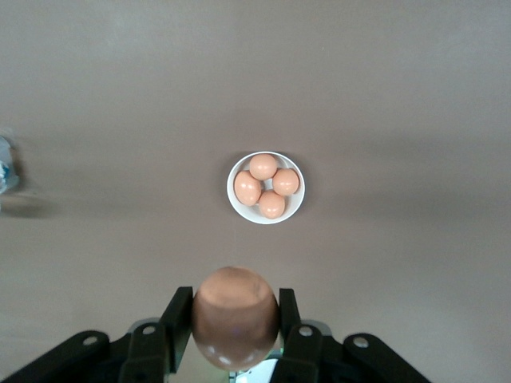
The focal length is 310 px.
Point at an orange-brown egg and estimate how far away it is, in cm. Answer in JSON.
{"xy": [286, 183], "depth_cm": 46.6}
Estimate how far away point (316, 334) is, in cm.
11.4
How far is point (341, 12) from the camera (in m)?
0.42
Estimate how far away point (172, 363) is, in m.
0.12
